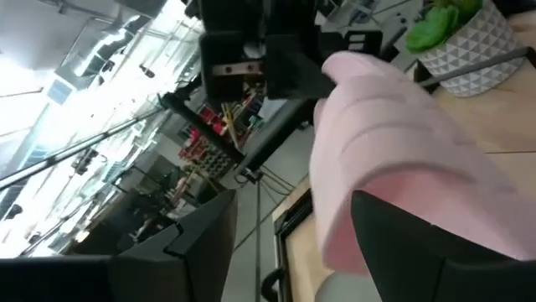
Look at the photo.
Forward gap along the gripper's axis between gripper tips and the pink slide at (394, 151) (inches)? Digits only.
0.9

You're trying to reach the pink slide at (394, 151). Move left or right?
right

